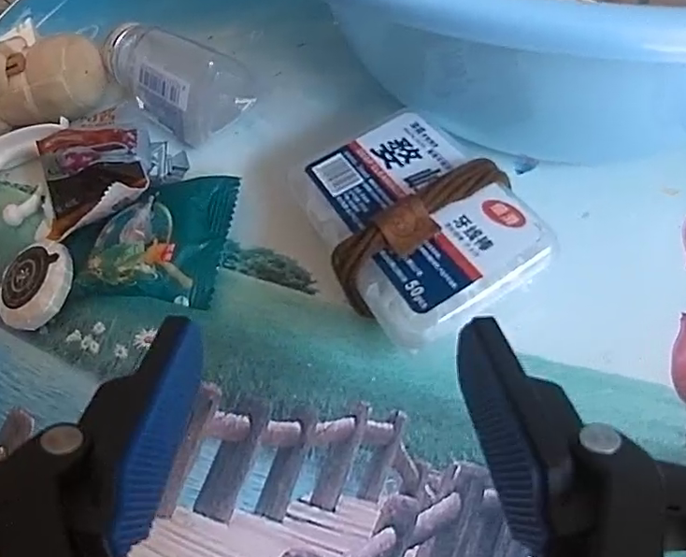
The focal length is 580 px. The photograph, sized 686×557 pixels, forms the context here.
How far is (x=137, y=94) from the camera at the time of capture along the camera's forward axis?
23.2 centimetres

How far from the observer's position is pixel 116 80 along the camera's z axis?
0.829 feet

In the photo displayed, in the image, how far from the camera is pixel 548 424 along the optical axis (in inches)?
3.37

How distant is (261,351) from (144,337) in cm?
4.4

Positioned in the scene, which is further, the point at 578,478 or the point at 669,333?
the point at 669,333

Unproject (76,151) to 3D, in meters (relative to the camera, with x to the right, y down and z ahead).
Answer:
(-0.102, -0.045, 0.198)

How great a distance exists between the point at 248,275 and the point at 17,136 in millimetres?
141

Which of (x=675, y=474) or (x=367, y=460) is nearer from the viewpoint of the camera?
(x=675, y=474)

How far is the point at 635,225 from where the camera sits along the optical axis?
17.9 cm

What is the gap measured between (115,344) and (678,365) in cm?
18.6

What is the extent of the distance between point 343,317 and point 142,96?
133mm

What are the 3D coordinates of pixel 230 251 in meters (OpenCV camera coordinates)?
(-0.040, -0.009, 0.204)

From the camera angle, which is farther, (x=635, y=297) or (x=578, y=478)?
(x=635, y=297)

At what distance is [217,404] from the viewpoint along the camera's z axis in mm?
176

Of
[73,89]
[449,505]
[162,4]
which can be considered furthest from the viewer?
[162,4]

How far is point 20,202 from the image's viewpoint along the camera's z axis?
238 millimetres

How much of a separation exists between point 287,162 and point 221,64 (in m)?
0.046

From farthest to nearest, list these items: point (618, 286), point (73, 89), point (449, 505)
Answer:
1. point (73, 89)
2. point (618, 286)
3. point (449, 505)

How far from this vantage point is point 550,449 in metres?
0.080

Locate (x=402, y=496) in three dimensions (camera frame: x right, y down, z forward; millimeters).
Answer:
(17, 62, 154)

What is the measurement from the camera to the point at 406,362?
0.173 meters

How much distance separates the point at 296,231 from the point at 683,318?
5.35 inches

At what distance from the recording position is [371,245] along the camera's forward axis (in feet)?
0.510
